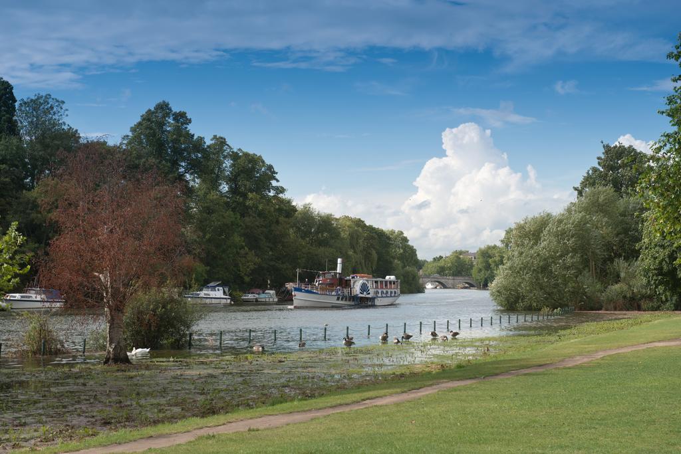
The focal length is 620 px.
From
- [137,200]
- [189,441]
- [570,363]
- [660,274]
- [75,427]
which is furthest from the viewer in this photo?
[660,274]

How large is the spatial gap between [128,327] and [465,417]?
26164 millimetres

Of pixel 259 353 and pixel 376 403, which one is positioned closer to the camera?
pixel 376 403

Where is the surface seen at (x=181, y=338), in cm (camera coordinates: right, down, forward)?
(-945, 659, 3678)

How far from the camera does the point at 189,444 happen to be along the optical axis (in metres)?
12.6

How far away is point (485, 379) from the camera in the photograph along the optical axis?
19984mm

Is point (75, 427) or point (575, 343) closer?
point (75, 427)

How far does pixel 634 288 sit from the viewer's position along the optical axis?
68.2 m

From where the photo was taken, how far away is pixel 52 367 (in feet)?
90.7

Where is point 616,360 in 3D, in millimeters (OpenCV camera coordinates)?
(9921, 4799, 22250)

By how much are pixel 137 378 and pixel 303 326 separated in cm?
3212

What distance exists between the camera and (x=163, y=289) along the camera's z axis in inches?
1371

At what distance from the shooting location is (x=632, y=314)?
6169 centimetres

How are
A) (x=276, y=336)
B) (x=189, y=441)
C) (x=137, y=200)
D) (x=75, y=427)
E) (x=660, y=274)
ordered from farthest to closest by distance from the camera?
(x=660, y=274)
(x=276, y=336)
(x=137, y=200)
(x=75, y=427)
(x=189, y=441)

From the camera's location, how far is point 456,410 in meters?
14.3

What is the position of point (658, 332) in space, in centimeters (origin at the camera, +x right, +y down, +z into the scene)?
(1705, 568, 3328)

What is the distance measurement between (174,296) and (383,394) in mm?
20328

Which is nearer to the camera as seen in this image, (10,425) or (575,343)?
(10,425)

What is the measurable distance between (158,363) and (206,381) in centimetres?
659

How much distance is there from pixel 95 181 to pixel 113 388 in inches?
763

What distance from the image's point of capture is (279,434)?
1302 centimetres

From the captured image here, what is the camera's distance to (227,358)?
1254 inches

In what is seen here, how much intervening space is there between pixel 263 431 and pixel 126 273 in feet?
57.4
